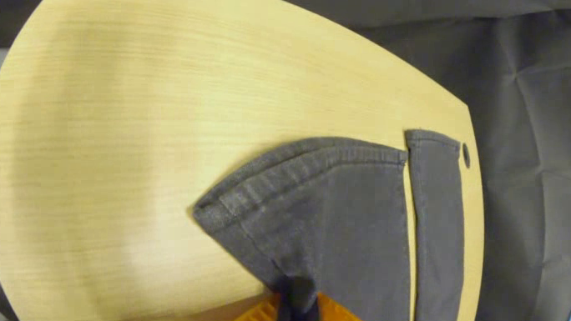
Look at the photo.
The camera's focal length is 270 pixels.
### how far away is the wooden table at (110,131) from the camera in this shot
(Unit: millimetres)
The wooden table at (110,131) sits about 121 mm away.

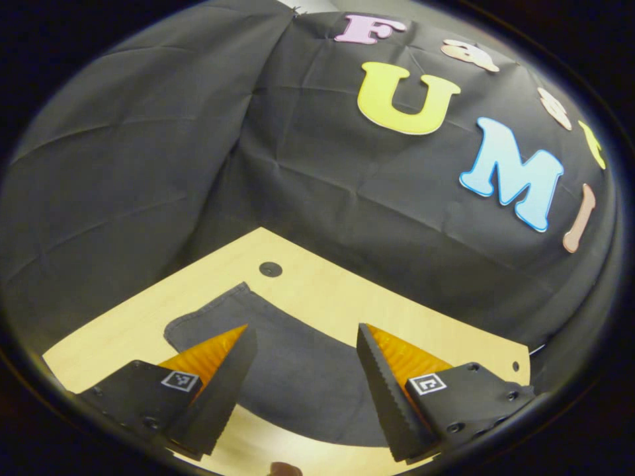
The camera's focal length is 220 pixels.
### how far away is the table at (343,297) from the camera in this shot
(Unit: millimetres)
The table at (343,297) sits about 486 mm away.

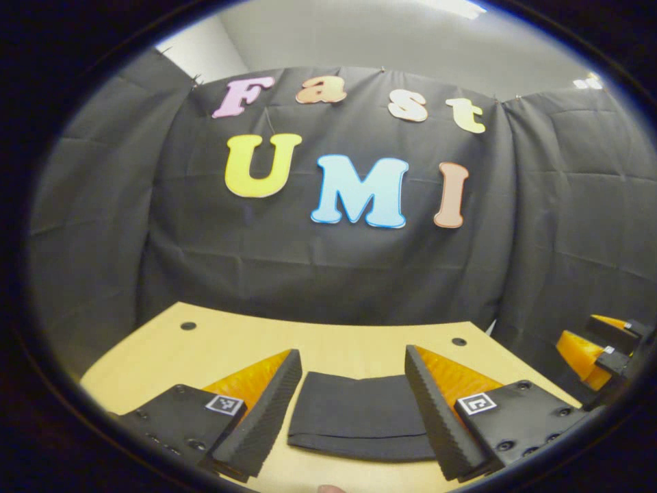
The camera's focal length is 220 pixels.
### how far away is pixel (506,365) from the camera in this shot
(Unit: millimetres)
Pixel (506,365) sits about 403 mm away.

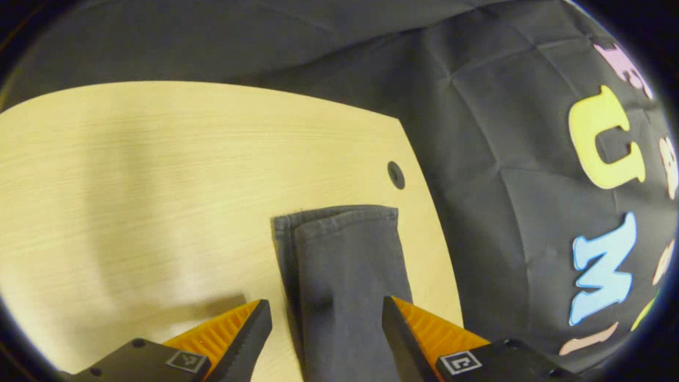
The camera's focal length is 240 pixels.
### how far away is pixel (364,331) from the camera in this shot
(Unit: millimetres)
Pixel (364,331) sits about 221 mm away.

